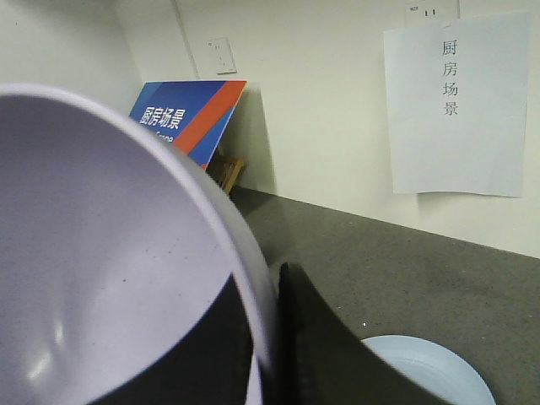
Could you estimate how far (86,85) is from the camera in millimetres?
1343

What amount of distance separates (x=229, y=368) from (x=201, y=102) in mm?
1102

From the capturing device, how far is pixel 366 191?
95.3 cm

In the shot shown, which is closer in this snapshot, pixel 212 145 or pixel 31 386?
pixel 31 386

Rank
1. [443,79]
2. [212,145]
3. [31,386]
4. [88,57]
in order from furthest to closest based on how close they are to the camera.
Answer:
[88,57] > [212,145] > [443,79] > [31,386]

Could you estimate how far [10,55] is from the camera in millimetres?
1187

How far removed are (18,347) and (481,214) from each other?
2.561 feet

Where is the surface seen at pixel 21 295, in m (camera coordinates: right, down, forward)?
(-0.097, 0.042, 0.165)

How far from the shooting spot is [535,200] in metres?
0.692

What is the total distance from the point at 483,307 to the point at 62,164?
2.249 ft

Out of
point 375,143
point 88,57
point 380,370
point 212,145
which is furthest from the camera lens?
point 88,57

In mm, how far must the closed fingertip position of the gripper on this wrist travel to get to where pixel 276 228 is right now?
926

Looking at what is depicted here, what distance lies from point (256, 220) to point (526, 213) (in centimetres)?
61.1

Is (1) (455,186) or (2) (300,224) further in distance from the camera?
(2) (300,224)

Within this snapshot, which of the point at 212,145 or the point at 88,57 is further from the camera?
the point at 88,57

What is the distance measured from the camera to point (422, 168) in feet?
2.498

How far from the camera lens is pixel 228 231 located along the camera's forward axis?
0.090 m

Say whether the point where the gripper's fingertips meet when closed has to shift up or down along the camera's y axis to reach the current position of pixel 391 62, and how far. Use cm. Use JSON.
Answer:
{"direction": "up", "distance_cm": 24.2}

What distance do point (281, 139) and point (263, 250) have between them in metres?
0.298

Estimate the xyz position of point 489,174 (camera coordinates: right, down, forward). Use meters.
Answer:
(0.374, -0.025, 0.713)

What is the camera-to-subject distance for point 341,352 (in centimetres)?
7.4

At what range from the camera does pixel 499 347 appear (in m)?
0.591

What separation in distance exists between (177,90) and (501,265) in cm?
95.4

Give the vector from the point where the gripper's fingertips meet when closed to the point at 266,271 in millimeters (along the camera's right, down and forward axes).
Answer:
(-1, -11, -23)

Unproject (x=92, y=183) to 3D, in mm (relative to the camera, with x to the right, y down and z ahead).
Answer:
(-65, -2, 155)

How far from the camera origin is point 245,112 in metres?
1.139

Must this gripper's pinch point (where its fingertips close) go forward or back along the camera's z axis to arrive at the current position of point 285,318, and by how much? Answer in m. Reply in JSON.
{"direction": "back", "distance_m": 0.031}
